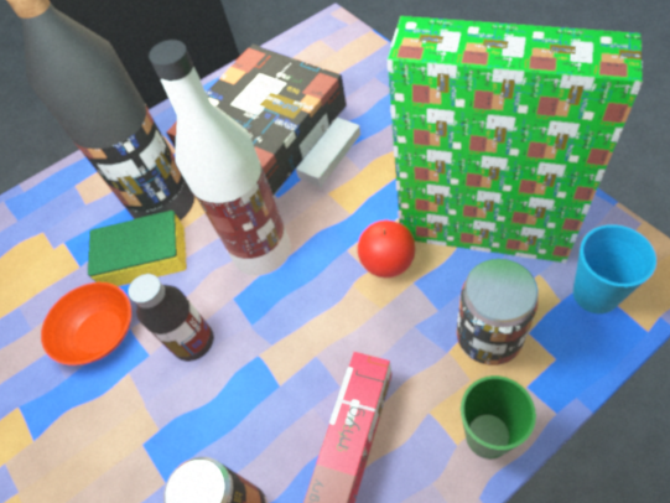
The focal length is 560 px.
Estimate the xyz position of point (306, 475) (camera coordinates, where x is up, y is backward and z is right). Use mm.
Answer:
(-226, -561, -28)

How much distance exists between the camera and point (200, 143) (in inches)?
20.41

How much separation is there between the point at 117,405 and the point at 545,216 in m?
0.512

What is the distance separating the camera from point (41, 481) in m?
0.598

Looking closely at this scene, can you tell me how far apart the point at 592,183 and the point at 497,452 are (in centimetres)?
26.8

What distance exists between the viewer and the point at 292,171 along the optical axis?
0.774 metres

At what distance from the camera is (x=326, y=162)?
2.467 ft

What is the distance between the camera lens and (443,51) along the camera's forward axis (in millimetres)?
459

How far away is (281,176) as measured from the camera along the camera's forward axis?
2.477 feet

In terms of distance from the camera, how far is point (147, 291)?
54.8 cm

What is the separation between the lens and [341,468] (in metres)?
0.515

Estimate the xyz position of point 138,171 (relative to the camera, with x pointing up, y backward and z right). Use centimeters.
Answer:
(9.3, -66.6, -22.7)

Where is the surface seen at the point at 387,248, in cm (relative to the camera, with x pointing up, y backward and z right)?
(0.3, -61.9, 5.9)

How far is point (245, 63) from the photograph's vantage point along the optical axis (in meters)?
0.820
